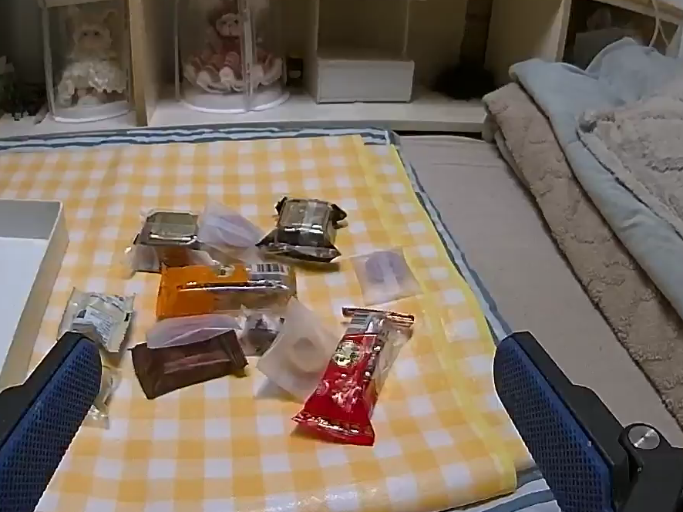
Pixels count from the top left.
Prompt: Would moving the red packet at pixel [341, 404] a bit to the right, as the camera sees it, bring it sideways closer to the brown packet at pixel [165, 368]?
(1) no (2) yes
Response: 1

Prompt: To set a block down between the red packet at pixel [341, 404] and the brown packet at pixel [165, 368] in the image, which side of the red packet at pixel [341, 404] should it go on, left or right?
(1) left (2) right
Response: 1

